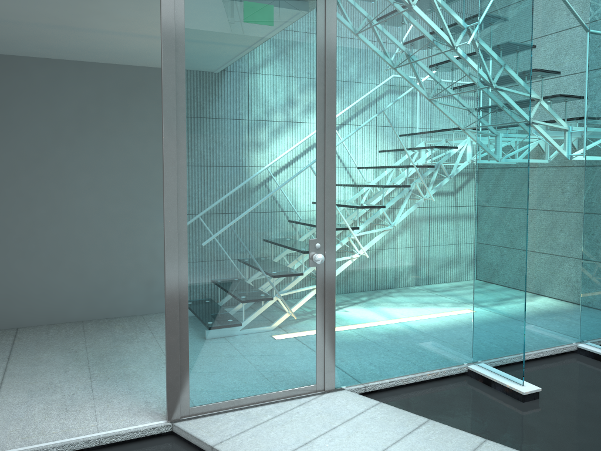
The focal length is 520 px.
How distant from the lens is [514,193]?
2806 mm

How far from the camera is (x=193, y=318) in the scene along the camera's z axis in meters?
2.41

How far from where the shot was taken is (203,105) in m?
2.38

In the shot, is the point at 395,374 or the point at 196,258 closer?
the point at 196,258

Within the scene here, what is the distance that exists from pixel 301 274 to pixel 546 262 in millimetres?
1738

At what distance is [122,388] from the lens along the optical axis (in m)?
2.76

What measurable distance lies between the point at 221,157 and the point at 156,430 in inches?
49.9

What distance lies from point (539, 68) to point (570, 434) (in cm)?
210

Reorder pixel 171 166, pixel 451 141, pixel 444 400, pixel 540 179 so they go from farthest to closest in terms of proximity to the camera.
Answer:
1. pixel 540 179
2. pixel 451 141
3. pixel 444 400
4. pixel 171 166

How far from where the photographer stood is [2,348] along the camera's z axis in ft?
11.2

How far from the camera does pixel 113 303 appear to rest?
4151 mm

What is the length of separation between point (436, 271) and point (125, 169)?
2.55m

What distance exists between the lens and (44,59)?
152 inches

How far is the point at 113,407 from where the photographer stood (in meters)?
2.54

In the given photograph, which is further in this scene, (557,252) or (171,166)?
(557,252)

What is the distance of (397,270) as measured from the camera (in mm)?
2866

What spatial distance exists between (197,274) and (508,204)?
1705 mm

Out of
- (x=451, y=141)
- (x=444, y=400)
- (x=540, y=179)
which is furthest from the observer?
(x=540, y=179)

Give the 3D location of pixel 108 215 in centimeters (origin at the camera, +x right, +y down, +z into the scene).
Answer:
(-151, 6, 410)

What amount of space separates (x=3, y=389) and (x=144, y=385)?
733mm

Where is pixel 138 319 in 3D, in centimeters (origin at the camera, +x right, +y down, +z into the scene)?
(-128, 88, 409)

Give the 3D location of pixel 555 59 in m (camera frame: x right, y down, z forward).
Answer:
(1.61, -0.94, 3.29)

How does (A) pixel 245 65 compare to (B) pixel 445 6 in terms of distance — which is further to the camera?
(B) pixel 445 6
